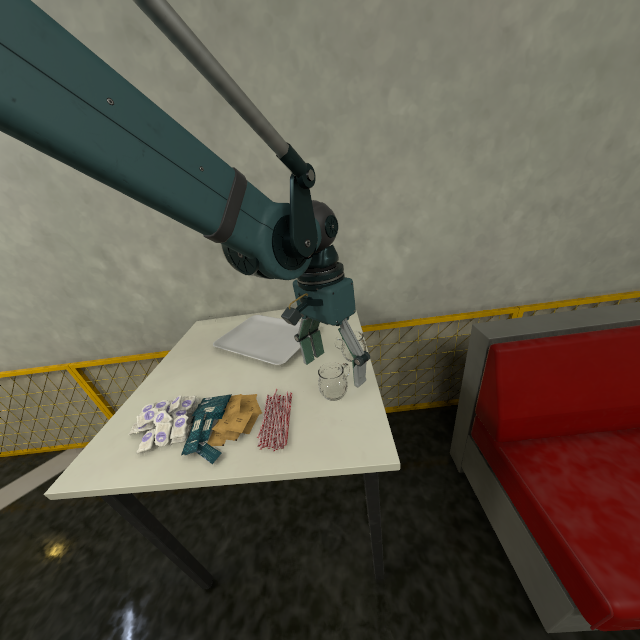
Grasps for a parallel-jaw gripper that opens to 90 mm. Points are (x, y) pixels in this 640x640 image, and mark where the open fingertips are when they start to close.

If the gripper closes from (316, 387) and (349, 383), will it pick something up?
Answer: Yes

